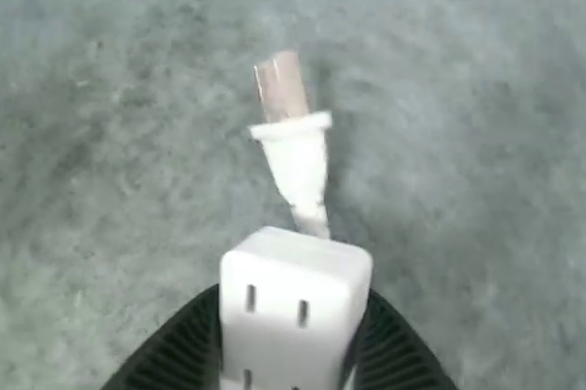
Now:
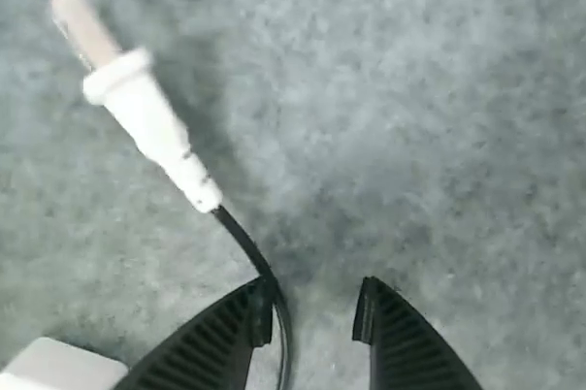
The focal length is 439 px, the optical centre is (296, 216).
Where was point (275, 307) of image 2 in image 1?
hidden
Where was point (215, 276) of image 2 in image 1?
hidden
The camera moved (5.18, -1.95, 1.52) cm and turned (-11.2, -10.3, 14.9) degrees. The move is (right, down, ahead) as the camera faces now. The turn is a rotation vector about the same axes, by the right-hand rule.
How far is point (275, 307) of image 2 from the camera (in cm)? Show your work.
Same point in image 1: hidden, so can't triangulate
Depth ≈ 13.4 cm
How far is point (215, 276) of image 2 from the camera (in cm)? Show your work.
Same point in image 1: hidden, so can't triangulate
Depth ≈ 13.2 cm
